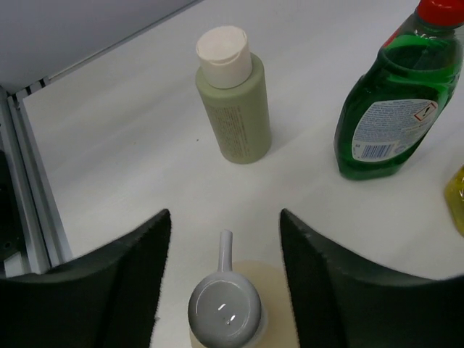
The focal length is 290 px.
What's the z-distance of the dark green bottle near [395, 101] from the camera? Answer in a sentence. The dark green bottle near [395, 101] lies at roughly 8.8 inches from the camera.
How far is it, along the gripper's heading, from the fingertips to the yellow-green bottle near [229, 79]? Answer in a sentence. For the fingertips to be even with the yellow-green bottle near [229, 79], the arm must advance 5.8 inches.
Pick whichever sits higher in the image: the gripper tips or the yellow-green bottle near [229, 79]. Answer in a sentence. In the image, the yellow-green bottle near [229, 79] appears higher than the gripper tips.
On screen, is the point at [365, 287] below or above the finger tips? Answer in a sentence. The point at [365, 287] appears below the finger tips in the photo.
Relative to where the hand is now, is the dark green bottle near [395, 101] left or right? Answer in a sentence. The lateral correction needed for the dark green bottle near [395, 101] is to the right.
